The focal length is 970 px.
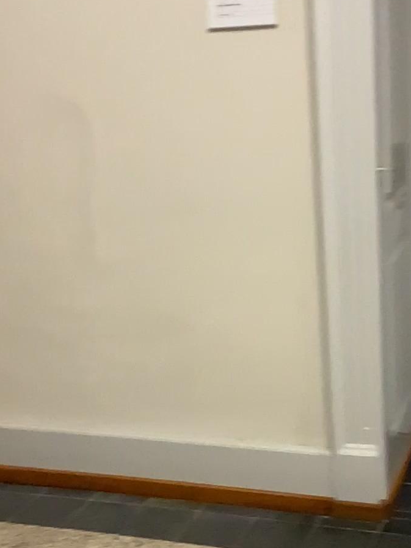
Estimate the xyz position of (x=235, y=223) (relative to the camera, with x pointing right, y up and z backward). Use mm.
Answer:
(93, 156, -3012)

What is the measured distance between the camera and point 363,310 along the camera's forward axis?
3103 mm

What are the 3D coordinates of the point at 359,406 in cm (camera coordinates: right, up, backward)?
(50, -43, -312)

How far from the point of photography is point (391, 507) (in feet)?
10.2

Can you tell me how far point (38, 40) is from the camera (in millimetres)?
3108

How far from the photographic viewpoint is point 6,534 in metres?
3.13

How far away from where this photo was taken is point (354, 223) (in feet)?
9.86

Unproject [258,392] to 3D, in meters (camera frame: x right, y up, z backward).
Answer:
(0.17, -0.39, -3.13)

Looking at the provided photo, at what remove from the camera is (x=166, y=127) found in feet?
9.89

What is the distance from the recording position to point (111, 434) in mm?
3366

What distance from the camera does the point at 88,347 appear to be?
10.9ft

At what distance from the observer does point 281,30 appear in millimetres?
2802
